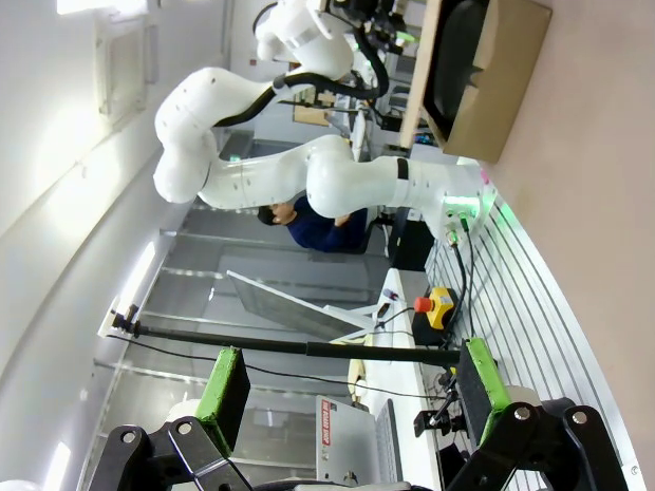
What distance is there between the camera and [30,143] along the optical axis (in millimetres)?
1527

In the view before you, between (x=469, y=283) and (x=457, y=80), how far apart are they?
482 mm

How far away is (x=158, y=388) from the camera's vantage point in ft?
8.791

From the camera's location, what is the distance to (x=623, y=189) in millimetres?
263

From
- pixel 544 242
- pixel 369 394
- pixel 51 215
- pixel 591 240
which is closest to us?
pixel 591 240

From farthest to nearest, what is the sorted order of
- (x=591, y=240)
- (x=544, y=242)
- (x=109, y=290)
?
1. (x=109, y=290)
2. (x=544, y=242)
3. (x=591, y=240)

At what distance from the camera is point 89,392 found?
2315 mm

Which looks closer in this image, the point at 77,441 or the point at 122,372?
the point at 77,441

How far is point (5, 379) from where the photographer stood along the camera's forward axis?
142.1 cm

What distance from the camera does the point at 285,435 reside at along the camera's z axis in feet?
8.411

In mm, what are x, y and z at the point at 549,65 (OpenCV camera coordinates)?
(266, -217, 373)

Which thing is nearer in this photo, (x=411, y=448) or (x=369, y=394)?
(x=411, y=448)

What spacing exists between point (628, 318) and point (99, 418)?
3097 mm

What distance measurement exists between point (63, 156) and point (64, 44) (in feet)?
2.215

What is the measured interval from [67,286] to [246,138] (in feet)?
12.468

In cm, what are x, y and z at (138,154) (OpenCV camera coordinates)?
(-158.6, -77.2, 291.8)

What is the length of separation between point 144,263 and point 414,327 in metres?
2.822

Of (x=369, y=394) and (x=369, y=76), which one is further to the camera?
(x=369, y=76)

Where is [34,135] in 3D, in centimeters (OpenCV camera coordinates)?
(-154.4, -59.0, 155.0)

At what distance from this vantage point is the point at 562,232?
0.351 metres

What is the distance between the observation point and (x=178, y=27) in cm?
312.0

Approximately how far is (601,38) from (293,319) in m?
0.884

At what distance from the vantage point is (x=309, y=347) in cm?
58.6
